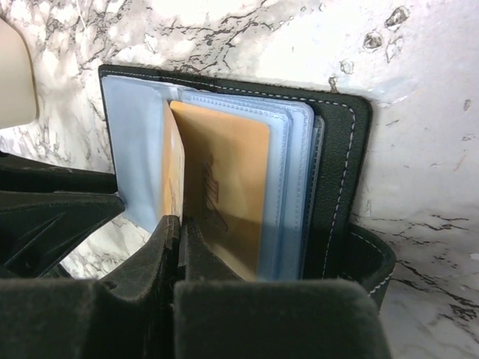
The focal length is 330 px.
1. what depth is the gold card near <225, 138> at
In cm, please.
12.8 centimeters.
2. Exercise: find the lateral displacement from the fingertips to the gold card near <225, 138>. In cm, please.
Right: 1.8 centimeters.
